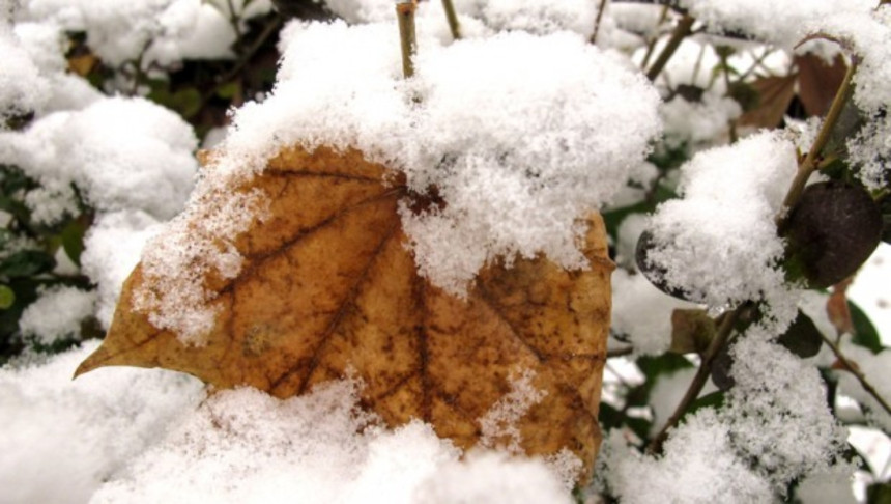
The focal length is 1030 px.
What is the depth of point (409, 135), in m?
0.191
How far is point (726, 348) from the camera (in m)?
0.218
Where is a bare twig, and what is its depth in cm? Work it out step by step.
Pixel: (817, 145)
Endpoints: (778, 228), (855, 56)
Apparent size = sqrt((855 - 778)**2 + (228 - 56)**2) = 188 px
Real size ~ 3.7 cm
Distance = focal length * real size / apparent size = 1030 * 3.7 / 188 = 20.3 cm
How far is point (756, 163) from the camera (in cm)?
21.6
